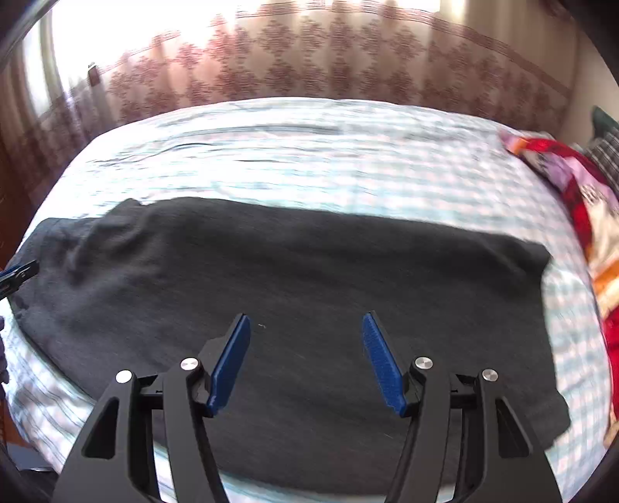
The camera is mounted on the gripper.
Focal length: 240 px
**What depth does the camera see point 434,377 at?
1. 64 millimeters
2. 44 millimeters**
1. 64 millimeters

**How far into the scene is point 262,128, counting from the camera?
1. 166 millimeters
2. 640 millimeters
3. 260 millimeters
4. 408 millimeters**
4. 408 millimeters

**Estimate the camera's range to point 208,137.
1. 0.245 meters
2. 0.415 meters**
2. 0.415 meters

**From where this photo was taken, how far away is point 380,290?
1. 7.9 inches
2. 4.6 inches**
1. 7.9 inches

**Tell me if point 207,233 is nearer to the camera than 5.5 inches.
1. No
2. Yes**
1. No

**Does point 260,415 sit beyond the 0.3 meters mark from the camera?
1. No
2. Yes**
1. No

